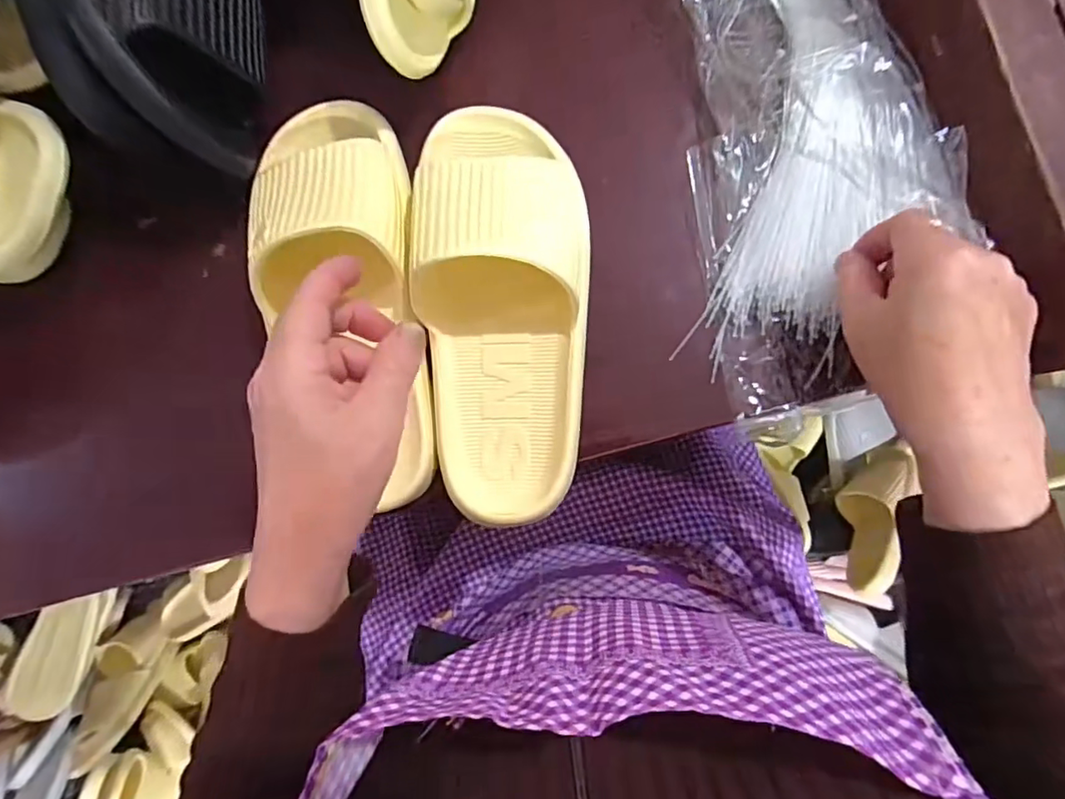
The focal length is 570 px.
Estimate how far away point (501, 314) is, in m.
0.289
